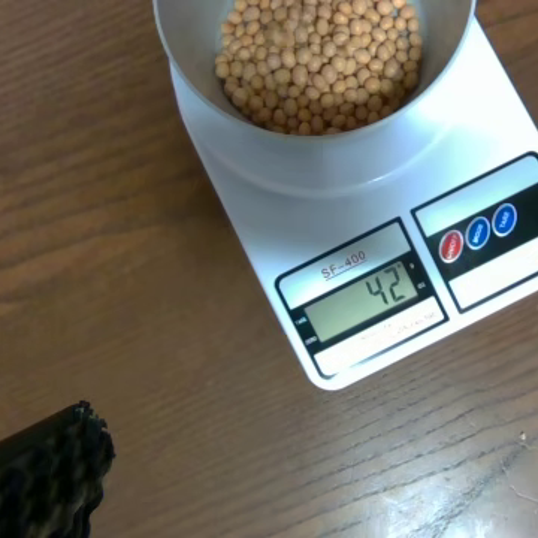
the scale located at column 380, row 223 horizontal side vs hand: Right
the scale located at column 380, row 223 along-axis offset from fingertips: 14.7 cm
